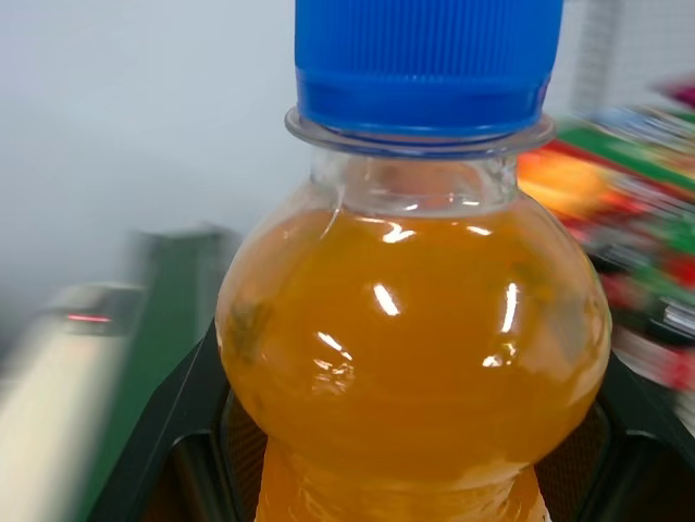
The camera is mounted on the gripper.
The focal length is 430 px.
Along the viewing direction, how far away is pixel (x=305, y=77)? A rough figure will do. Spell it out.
six centimetres
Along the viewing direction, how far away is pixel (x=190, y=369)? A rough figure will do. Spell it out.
seven centimetres
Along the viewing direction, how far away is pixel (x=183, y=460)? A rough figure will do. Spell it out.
six centimetres
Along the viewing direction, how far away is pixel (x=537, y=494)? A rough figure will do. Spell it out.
eight centimetres
